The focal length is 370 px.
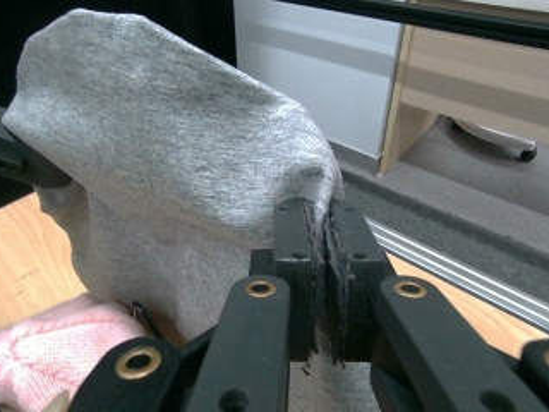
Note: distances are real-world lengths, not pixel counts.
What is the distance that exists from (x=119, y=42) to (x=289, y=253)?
0.104m

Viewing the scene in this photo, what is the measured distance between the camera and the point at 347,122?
148.6 centimetres

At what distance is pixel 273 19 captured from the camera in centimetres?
144.6

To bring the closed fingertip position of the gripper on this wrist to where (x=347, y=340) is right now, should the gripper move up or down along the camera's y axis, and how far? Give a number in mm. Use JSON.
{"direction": "down", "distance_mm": 22}

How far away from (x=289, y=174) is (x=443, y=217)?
1.340 meters

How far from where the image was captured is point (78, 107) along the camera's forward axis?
0.151 m

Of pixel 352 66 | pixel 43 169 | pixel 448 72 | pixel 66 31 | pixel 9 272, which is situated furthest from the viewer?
pixel 352 66

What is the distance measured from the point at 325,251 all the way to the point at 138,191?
0.084 meters

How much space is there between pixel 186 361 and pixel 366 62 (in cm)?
138.3

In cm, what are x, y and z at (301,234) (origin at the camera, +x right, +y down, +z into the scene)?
(0.6, 0.7, 8.8)

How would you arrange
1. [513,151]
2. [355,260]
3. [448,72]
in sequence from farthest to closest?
1. [513,151]
2. [448,72]
3. [355,260]

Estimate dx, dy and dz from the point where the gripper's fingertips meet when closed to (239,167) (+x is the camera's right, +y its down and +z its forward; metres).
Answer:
(-0.023, -0.019, 0.010)

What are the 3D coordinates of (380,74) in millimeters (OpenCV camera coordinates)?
(368, -457, 1287)

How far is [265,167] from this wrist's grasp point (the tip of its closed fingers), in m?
0.025

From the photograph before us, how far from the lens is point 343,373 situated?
0.273 ft

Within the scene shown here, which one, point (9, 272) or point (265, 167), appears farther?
point (9, 272)

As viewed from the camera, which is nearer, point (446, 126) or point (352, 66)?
point (352, 66)

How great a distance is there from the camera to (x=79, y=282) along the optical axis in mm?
414

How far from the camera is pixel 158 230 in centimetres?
16.6

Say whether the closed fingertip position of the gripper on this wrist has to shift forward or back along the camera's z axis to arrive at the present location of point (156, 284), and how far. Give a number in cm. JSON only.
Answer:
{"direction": "forward", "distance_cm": 7.2}

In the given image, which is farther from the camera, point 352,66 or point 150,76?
point 352,66

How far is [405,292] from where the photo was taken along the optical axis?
0.225ft

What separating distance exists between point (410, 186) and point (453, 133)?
49.7 cm

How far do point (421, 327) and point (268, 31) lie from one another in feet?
5.276

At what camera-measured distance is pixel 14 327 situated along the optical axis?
0.498 ft

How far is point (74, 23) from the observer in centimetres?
13.9

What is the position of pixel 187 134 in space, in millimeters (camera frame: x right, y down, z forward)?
(-30, -24, 129)
